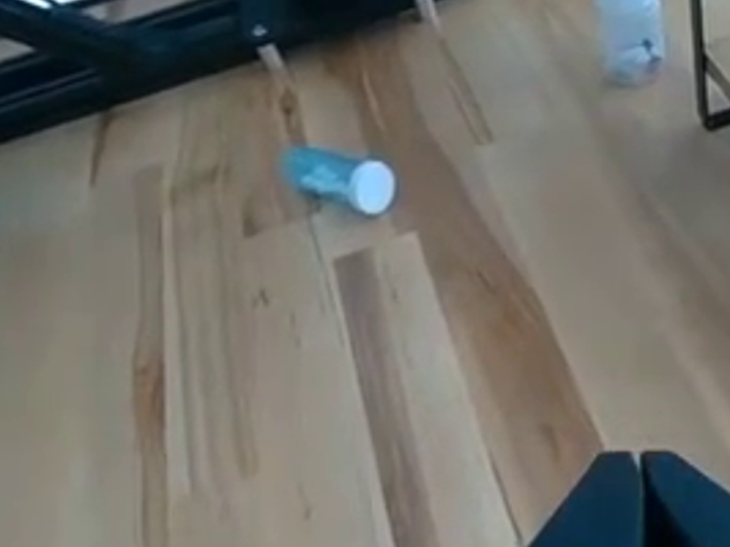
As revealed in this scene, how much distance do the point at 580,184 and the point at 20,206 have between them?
1.117ft

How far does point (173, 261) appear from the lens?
0.502 m

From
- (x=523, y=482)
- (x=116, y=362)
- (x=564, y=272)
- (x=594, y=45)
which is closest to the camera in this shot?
(x=523, y=482)

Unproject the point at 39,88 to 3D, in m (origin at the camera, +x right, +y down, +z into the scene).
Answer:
(-0.206, -0.119, 0.648)

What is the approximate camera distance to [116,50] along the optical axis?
2.045 feet

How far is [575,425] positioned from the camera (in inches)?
13.54

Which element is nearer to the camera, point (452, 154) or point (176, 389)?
point (176, 389)

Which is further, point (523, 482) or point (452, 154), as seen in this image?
point (452, 154)

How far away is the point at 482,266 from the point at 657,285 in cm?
8.6

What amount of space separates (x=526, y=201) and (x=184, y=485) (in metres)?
0.209

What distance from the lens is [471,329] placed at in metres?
0.398

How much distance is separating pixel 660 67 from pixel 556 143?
84mm

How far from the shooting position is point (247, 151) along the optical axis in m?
0.557

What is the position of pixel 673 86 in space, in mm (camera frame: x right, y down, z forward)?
(172, -106, 480)

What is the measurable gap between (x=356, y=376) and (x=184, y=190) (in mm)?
198

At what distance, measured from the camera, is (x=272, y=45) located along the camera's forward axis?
1.999ft

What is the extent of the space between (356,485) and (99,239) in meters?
0.248

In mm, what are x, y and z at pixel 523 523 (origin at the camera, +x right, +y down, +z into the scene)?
(59, 93, 322)

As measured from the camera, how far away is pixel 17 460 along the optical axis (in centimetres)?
43.3

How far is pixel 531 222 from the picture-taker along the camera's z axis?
43.6cm

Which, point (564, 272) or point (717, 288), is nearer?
point (717, 288)

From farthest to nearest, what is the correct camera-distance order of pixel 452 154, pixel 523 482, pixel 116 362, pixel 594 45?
pixel 594 45 → pixel 452 154 → pixel 116 362 → pixel 523 482

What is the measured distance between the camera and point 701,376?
34.0cm
